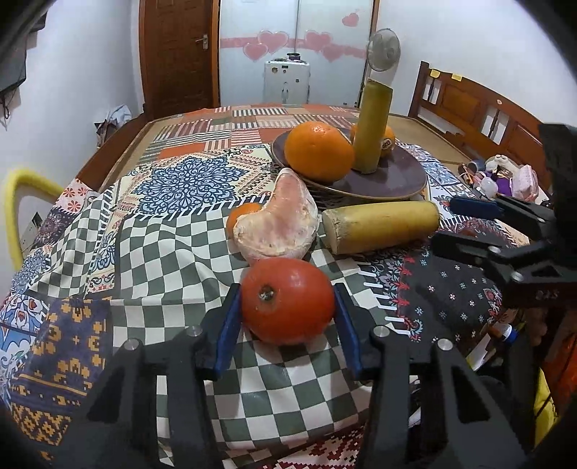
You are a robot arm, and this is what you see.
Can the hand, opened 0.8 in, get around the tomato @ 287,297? Nope
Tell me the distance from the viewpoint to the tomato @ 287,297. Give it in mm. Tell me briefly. Looking through the camera, the tomato @ 287,297 is about 93 mm away.
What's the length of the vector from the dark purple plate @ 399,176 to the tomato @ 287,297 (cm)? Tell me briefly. The straight-line distance between the dark purple plate @ 399,176 and the tomato @ 287,297 is 22.7 cm.
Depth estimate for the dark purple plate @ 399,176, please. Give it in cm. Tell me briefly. Seen from the camera, the dark purple plate @ 399,176 lies at a depth of 24.5 cm.
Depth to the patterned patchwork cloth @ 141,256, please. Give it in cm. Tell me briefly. The patterned patchwork cloth @ 141,256 lies at roughly 14.5 cm from the camera.
